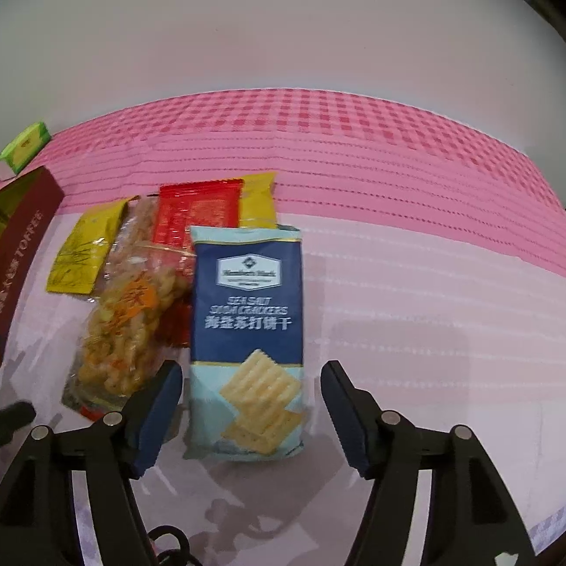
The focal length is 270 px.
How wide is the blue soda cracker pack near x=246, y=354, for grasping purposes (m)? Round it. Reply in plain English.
The span of the blue soda cracker pack near x=246, y=354 from edge to edge is 0.05 m.
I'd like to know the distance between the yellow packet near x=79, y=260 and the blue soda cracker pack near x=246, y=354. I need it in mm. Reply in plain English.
The estimated distance from the blue soda cracker pack near x=246, y=354 to the yellow packet near x=79, y=260 is 153 mm.
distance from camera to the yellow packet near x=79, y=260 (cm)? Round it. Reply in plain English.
Seen from the camera, the yellow packet near x=79, y=260 lies at a depth of 18 cm.
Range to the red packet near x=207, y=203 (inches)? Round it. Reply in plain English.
The red packet near x=207, y=203 appears at a camera distance of 6 in.
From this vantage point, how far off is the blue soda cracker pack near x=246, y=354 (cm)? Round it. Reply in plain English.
The blue soda cracker pack near x=246, y=354 has a depth from the camera of 12 cm.
